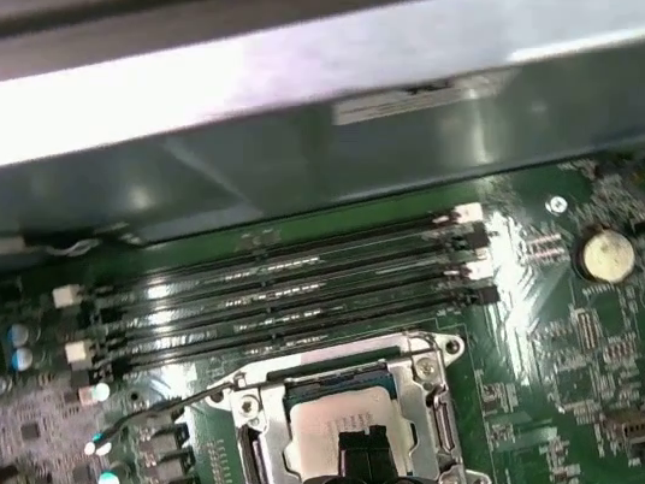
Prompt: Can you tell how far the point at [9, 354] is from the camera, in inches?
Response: 7.4 inches from the camera.

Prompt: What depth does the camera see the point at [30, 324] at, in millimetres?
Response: Looks like 187 millimetres.

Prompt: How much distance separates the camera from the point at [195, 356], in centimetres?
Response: Looks like 18.5 centimetres.

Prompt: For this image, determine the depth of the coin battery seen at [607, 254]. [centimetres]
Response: Roughly 18.0 centimetres.

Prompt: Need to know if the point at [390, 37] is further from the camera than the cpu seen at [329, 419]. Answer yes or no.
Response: no

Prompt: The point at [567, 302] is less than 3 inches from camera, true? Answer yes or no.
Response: no

